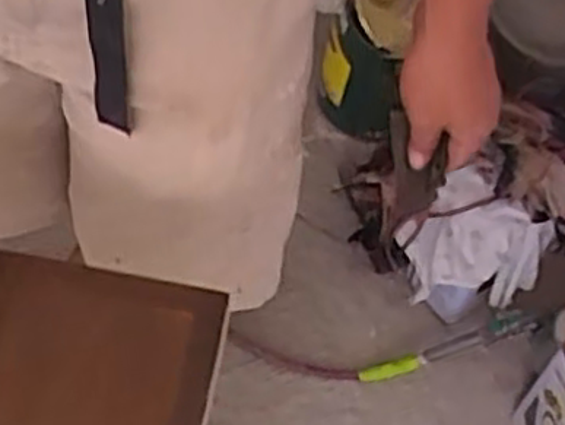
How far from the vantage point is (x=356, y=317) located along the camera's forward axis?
1.349m

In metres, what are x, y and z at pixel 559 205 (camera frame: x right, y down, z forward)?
(0.321, -0.008, 1.119)

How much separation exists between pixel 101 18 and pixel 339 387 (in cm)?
85.1

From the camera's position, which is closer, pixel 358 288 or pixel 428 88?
pixel 428 88

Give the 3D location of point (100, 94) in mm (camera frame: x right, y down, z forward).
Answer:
(-117, -76, 612)

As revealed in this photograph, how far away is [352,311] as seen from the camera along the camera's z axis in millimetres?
1355

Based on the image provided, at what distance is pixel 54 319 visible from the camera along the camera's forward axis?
610mm

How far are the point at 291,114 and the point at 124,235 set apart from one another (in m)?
0.180

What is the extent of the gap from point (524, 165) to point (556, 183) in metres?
0.042

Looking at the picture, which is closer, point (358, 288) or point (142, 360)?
point (142, 360)

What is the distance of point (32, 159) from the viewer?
83.7 centimetres

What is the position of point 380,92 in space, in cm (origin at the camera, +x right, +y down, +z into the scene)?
(13.9, -17.1, 137.9)

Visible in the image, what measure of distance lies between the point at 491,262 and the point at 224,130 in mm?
631

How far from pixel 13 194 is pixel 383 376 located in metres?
0.599

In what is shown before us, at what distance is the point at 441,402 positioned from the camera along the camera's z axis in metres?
1.283

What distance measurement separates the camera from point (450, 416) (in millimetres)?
1272

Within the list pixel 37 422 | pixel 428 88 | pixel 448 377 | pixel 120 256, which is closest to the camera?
pixel 37 422

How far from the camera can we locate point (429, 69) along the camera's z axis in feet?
2.189

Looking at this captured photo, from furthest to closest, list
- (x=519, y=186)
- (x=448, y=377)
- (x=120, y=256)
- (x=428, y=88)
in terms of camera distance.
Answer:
1. (x=448, y=377)
2. (x=519, y=186)
3. (x=120, y=256)
4. (x=428, y=88)

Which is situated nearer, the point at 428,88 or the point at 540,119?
the point at 428,88

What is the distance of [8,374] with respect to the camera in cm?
58.7

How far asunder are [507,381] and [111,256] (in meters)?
0.696

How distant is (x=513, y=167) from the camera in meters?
1.129
